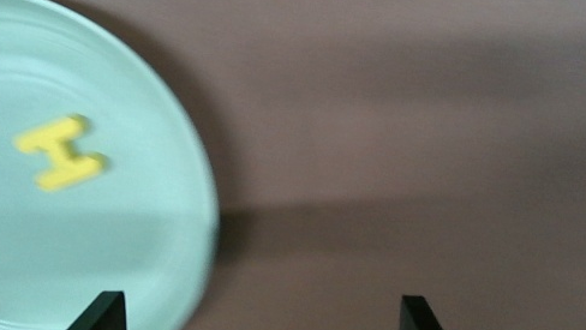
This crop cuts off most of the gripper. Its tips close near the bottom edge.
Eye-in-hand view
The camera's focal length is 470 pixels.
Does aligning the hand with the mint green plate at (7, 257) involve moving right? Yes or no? no
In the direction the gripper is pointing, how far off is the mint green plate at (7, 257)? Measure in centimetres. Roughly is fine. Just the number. 8
